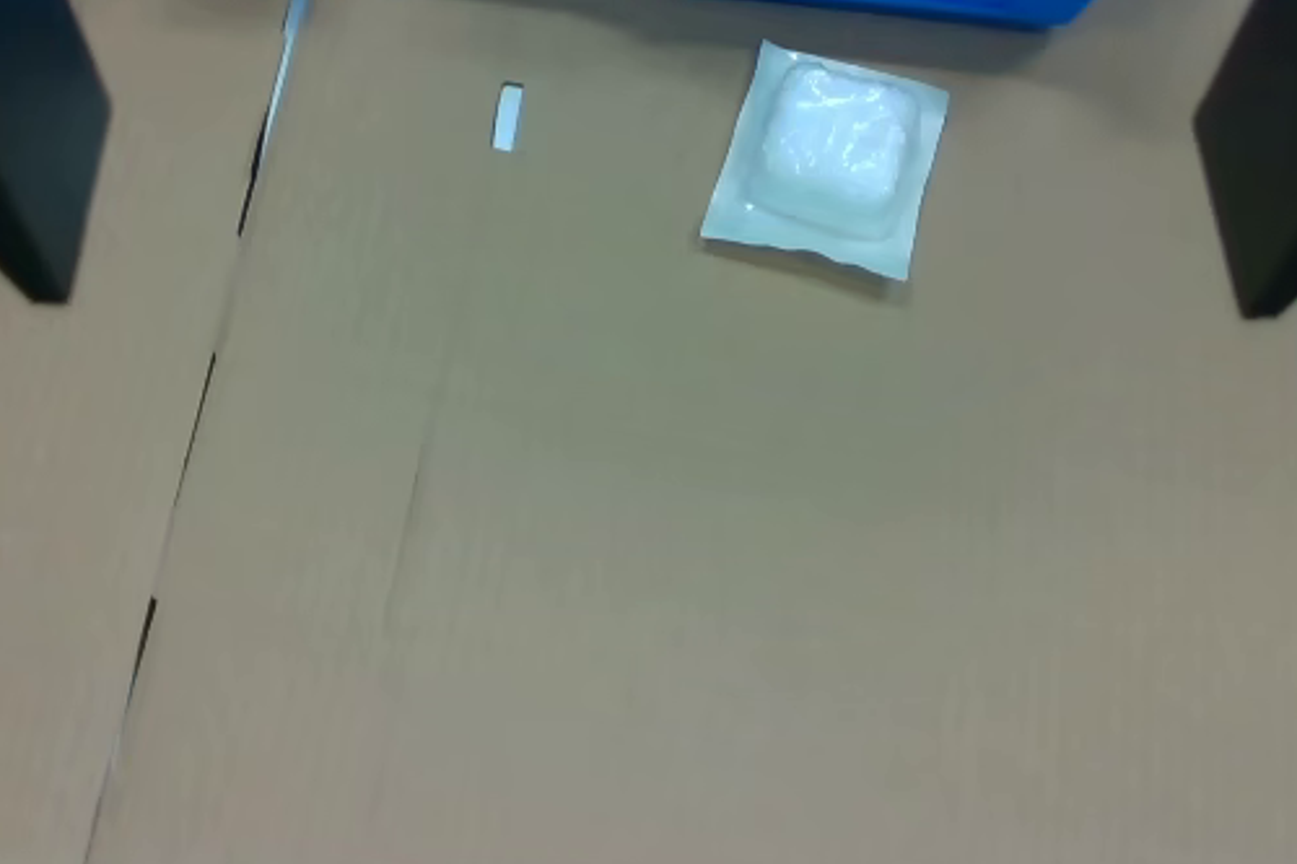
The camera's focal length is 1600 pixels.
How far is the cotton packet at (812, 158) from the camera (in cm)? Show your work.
Real span: about 6.8 cm
Endpoints: (734, 140), (924, 185)
Apparent span = sqrt((924 - 734)^2 + (185 - 140)^2) = 195 px
Distance from the camera = focal length * real span / apparent span = 1600 * 6.8 / 195 = 55.8 cm
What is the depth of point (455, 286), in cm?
54.7
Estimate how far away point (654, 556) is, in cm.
51.7
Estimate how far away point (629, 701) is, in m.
0.500
